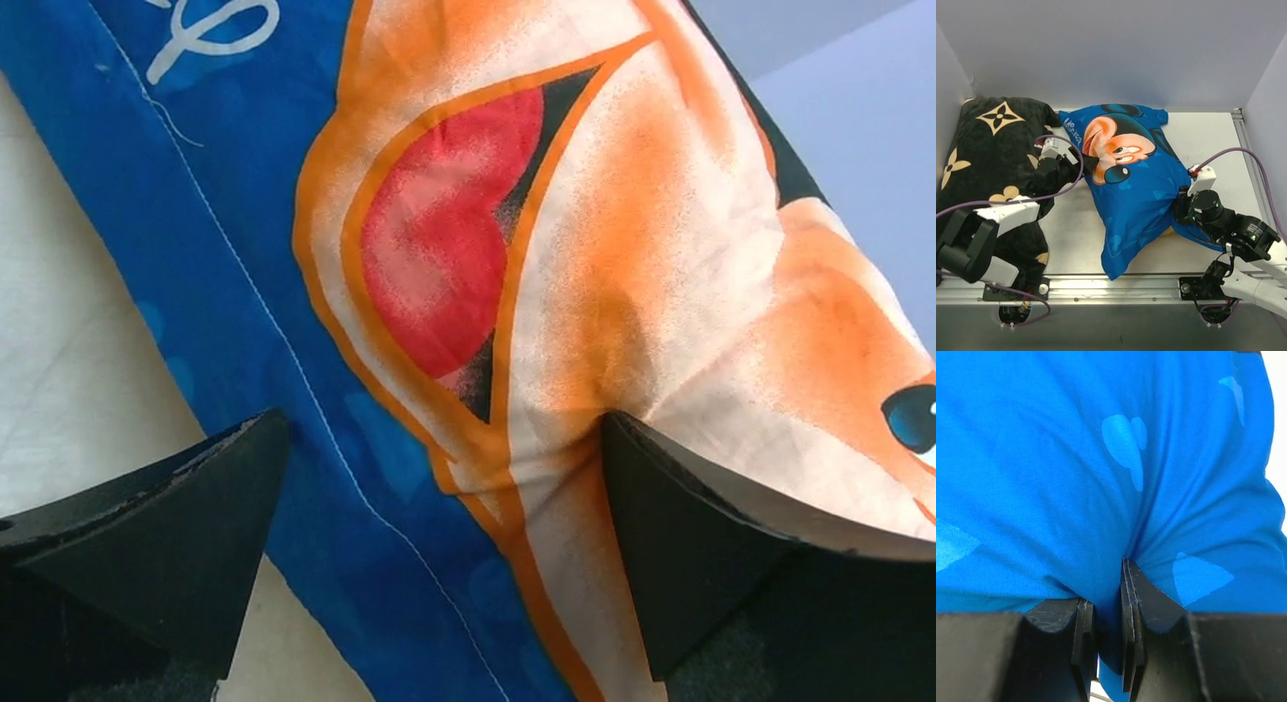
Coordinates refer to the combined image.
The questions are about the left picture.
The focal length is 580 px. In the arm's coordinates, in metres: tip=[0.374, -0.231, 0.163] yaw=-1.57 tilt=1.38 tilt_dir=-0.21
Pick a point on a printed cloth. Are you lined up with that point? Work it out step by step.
Printed cloth: at (585, 293)
Where the gripper would land if lowered straight down: (444, 417)
Offset right in the image: about 0.008 m
Offset up in the image: about 0.026 m
Image right, in the arm's axes = (cos(yaw), sin(yaw)) = (cos(-1.57), sin(-1.57)) = (0.001, -1.000)
Image up, in the arm's axes = (-sin(yaw), cos(yaw)) = (1.000, 0.001)
Move = offset right * image right + offset up * image up = 0.008 * (0.001, -1.000) + 0.026 * (1.000, 0.001) = (0.026, -0.008) m
Target = tip + move = (0.374, -0.231) + (0.026, -0.008) = (0.400, -0.239) m
Length of the move = sqrt(0.026^2 + (-0.008)^2) = 0.027 m
Lined up (within 0.02 m)? 0.027 >= 0.02, so no
